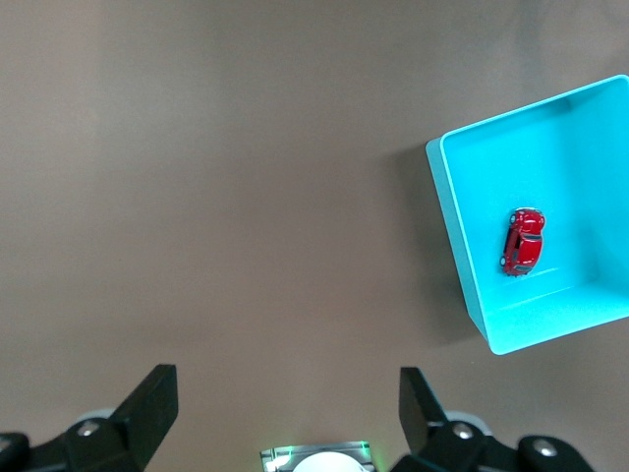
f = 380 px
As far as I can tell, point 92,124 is 54 cm from the camera.
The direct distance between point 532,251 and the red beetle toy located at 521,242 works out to 2 cm.
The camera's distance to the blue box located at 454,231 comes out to 53 cm.
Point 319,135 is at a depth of 55 cm.
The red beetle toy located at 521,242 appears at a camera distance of 56 cm.
